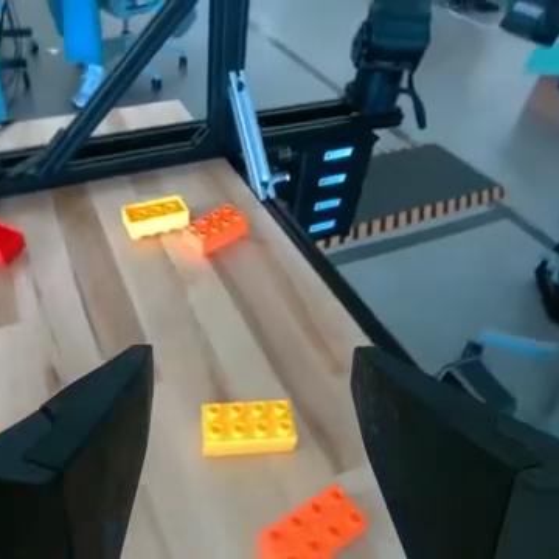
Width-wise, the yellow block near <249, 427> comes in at 3.4 cm.
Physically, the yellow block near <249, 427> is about 6.4 cm in length.
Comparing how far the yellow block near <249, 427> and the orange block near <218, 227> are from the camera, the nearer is the yellow block.
